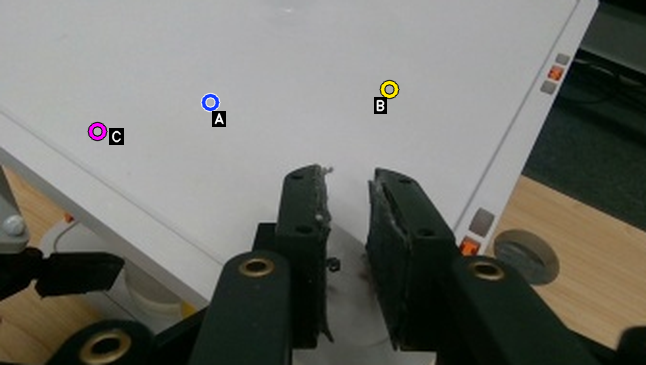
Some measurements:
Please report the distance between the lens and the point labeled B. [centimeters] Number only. 16.7
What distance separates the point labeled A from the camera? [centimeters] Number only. 15.2
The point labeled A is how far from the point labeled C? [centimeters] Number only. 3.9
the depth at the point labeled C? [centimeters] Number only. 13.6
